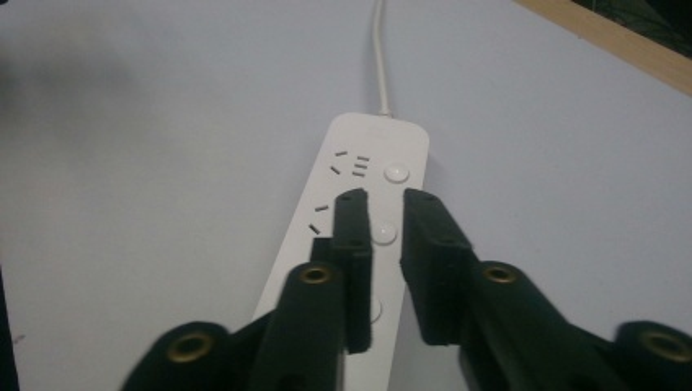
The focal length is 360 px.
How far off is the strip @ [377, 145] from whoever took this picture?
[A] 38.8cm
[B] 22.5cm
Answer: B
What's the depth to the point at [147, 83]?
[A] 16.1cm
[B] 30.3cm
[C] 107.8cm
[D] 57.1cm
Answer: B
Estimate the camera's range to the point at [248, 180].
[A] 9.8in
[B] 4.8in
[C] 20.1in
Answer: A
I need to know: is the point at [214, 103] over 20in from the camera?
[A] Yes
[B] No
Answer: B
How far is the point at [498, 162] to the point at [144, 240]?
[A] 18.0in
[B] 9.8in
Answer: B
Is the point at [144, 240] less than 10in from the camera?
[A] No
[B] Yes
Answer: B
